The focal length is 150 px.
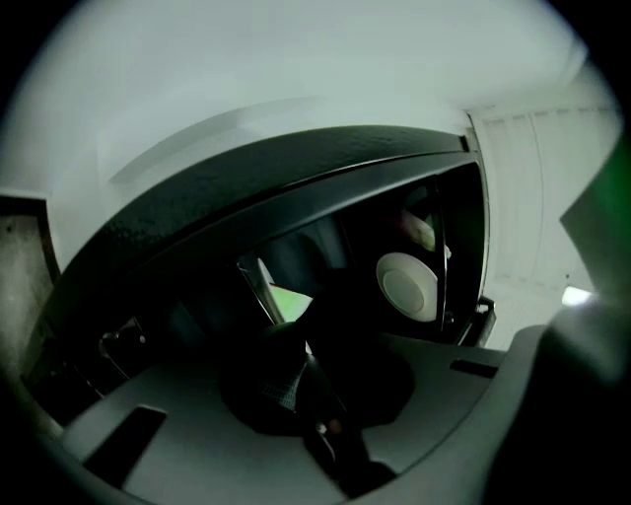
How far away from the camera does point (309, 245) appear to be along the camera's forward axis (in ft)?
1.264

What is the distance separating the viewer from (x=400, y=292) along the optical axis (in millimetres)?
249

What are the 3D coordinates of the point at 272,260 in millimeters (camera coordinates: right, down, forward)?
(-100, 28, 355)

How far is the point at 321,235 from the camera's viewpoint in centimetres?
39.4

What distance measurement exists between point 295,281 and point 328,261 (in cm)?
10.7

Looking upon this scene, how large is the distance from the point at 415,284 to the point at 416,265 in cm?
3.8

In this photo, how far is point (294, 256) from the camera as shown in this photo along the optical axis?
375mm

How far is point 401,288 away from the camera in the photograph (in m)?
0.243

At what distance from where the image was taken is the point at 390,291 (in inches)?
10.58

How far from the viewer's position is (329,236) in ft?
1.319

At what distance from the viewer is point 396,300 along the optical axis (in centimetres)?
26.4

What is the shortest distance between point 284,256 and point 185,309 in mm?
281

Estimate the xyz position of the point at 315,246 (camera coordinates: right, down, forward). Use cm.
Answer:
(0.3, -0.9, 39.2)

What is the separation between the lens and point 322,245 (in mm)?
399

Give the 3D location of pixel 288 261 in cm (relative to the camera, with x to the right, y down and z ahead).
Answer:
(-6.4, 3.1, 37.0)
